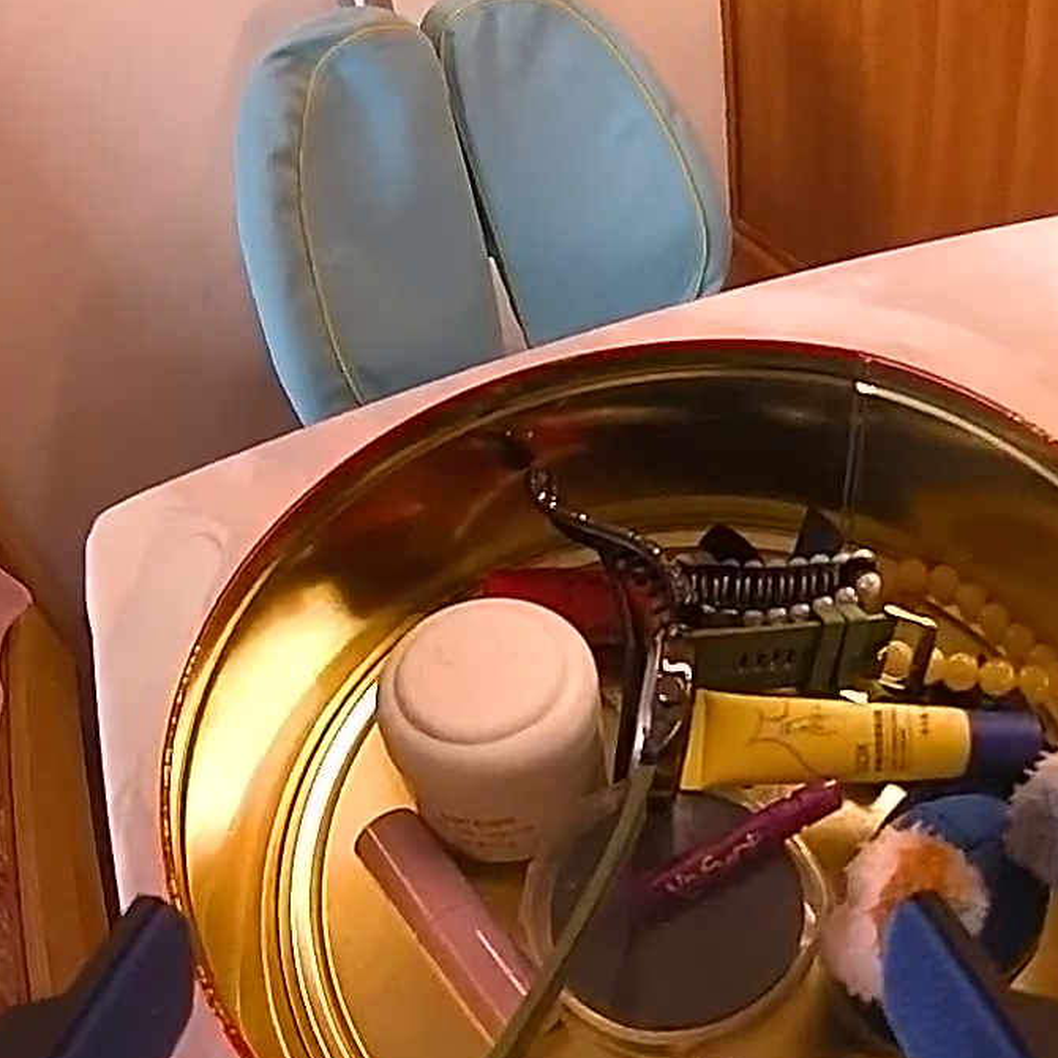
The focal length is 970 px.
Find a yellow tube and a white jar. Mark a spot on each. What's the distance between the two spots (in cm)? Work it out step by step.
Yellow tube: at (859, 738), depth ≈ 24.1 cm
White jar: at (488, 714), depth ≈ 23.9 cm
Difference in the image plane ≈ 9.6 cm
Depth difference = 24.1 - 23.9 = 0.2 cm
Total distance = √(difference in the image plane² + depth difference²) = √(9.6² + 0.2²) = 9.6 cm
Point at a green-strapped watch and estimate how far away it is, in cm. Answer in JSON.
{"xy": [802, 657], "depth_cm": 26.7}
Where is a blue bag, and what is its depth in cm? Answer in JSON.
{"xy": [365, 201], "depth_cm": 70.7}
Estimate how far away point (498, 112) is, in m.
0.725
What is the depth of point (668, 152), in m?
0.765
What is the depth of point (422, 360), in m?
0.793
